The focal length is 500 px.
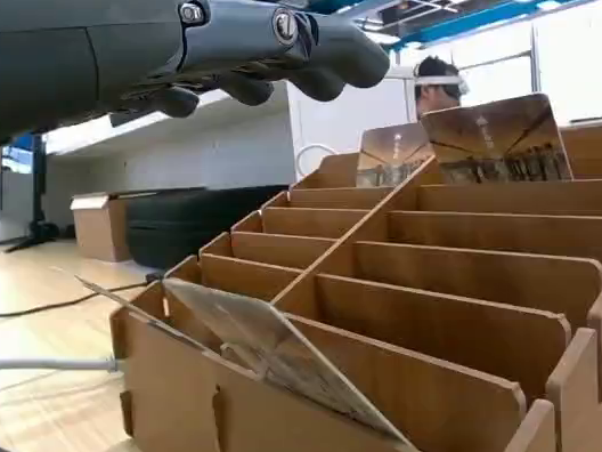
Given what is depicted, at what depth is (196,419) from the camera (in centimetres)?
19.3

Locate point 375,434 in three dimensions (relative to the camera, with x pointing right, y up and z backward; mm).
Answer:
(18, -52, -128)

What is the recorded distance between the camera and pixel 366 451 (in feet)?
0.426

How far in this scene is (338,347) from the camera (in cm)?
16.6

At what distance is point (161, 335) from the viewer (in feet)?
0.679

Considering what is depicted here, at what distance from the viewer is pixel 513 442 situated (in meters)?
0.110

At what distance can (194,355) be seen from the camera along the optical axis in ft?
0.612

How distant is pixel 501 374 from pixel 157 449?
0.158 metres

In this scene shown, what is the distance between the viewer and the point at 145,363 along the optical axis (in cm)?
22.4

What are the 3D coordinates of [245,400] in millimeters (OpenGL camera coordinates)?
(-19, -58, -165)

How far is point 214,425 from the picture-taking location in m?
0.180

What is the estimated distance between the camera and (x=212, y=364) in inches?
7.00

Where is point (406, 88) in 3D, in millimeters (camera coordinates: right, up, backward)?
(125, 166, -613)
